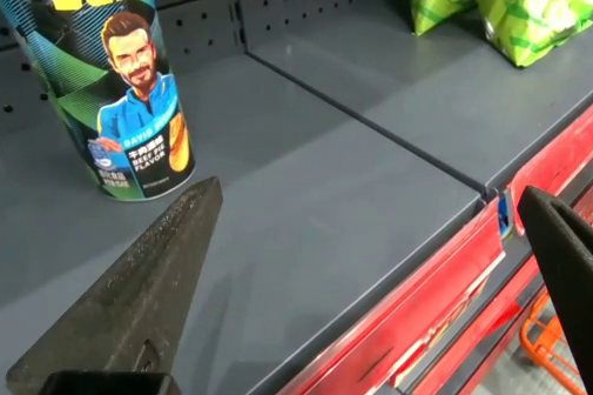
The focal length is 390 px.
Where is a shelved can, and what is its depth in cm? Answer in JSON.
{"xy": [89, 40], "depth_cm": 18.3}
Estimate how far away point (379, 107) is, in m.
0.330
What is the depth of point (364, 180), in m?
0.268
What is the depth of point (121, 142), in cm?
22.1
